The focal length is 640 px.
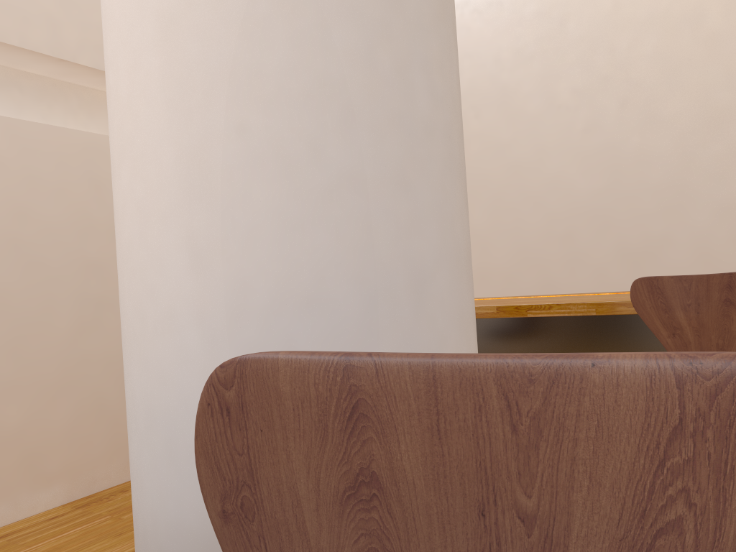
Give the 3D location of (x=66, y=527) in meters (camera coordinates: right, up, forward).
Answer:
(-0.98, -0.81, 2.07)

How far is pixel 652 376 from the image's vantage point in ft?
0.99

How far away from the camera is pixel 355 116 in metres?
0.61

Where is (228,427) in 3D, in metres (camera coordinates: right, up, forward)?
(-0.09, -0.10, 0.43)

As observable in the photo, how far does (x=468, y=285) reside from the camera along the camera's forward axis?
0.72 m

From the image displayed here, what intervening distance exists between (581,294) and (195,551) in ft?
8.34

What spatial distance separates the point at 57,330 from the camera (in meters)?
2.32

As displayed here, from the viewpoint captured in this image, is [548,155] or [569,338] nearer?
[569,338]

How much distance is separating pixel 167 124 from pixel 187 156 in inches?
1.6

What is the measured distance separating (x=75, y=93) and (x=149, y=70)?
237 cm

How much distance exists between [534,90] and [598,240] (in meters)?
1.24

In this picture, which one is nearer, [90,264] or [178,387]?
[178,387]

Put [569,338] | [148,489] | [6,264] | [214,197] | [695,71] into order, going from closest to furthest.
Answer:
[214,197]
[148,489]
[6,264]
[569,338]
[695,71]

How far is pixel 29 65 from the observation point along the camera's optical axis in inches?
96.3

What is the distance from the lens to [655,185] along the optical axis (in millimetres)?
4442

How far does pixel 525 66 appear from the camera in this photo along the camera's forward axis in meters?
4.89

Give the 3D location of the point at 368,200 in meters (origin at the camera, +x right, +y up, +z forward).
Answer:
(0.00, 0.07, 0.61)

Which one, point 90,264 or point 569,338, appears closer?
point 90,264

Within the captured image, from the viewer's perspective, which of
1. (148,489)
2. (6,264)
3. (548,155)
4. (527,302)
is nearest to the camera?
(148,489)

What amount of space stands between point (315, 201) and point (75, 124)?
2.46 m

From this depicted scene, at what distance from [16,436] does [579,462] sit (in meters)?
2.31

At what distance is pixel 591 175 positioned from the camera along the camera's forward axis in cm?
467

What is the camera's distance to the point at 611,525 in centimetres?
31
